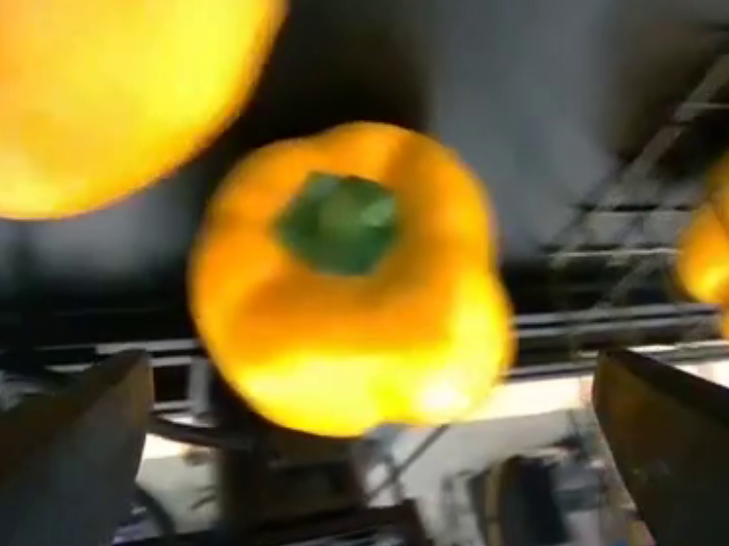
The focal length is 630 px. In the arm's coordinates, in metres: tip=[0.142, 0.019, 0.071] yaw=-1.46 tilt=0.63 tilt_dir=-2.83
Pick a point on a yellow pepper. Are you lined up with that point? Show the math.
Yellow pepper: at (352, 300)
Going straight down, the gripper lands at: (322, 61)
Offset right in the image ≈ -0.002 m
Offset up in the image ≈ -0.024 m
Image right, in the arm's axes = (cos(yaw), sin(yaw)) = (cos(-1.46), sin(-1.46)) = (0.111, -0.994)
Image up, in the arm's axes = (-sin(yaw), cos(yaw)) = (0.994, 0.111)
Move = offset right × image right + offset up × image up = -0.002 × (0.111, -0.994) + (-0.024) × (0.994, 0.111) = (-0.024, -0.001) m
New position = tip + move = (0.142, 0.019) + (-0.024, -0.001) = (0.118, 0.018) m
Distance to move = √((-0.024)² + (-0.001)²) = 0.024 m
Lined up (within 0.02 m)? 0.024 ≥ 0.02, so no
